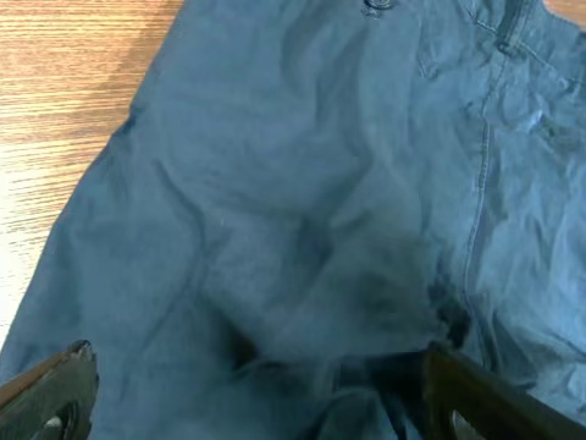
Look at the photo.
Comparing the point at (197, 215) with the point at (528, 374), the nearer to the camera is the point at (197, 215).
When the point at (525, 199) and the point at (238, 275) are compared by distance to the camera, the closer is the point at (238, 275).
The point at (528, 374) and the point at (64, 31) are 326 mm apart.
